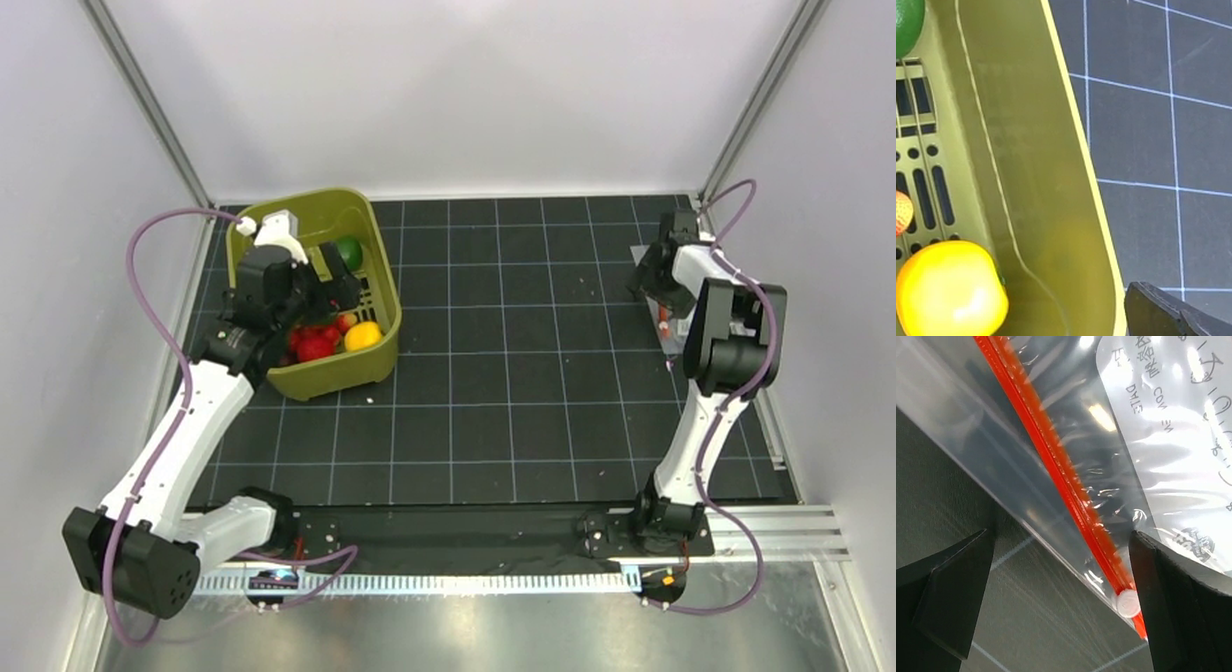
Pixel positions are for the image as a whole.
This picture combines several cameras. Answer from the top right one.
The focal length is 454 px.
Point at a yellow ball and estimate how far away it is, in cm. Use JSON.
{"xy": [949, 298], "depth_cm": 28.1}
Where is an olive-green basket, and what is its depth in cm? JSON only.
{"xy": [1099, 300], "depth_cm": 25.4}
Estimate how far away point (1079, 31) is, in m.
0.469
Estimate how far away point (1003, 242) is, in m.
0.353
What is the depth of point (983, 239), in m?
0.371
